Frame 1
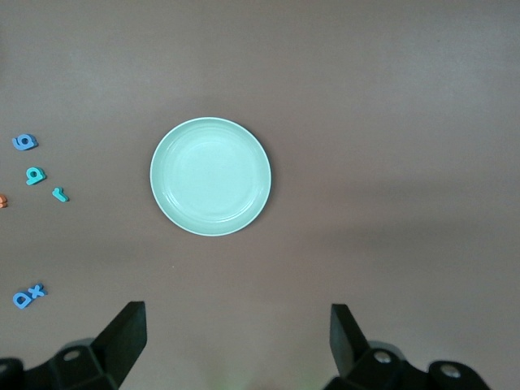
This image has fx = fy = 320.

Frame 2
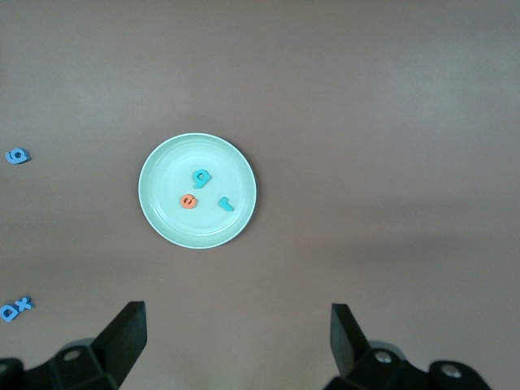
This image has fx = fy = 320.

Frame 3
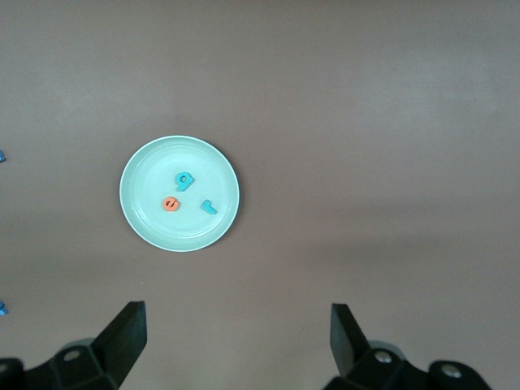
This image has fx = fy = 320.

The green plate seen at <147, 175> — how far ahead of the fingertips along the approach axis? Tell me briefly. 38.1 centimeters in the pointing direction.
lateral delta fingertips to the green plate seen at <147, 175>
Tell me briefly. 18.1 centimeters left or so.
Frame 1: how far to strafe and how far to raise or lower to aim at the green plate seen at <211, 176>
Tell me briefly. Shift it 7.1 centimeters left and 4.9 centimeters up.
